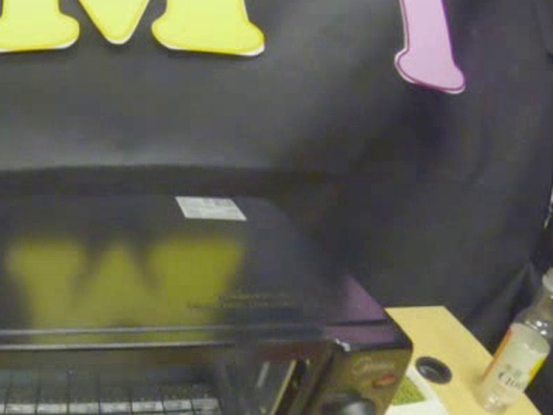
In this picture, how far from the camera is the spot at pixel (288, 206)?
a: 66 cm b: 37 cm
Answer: a: 66 cm
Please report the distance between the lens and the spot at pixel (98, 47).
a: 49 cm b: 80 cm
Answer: a: 49 cm
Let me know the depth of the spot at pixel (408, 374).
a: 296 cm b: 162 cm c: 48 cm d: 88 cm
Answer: c: 48 cm
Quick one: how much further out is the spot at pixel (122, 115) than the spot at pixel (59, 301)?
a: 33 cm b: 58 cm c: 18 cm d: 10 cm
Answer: a: 33 cm
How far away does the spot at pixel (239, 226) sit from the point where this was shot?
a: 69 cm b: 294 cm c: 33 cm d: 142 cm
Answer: c: 33 cm
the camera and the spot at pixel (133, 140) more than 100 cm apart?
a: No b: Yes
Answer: a: No
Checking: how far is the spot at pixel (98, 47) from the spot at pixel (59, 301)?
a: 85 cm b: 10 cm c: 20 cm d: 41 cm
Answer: d: 41 cm
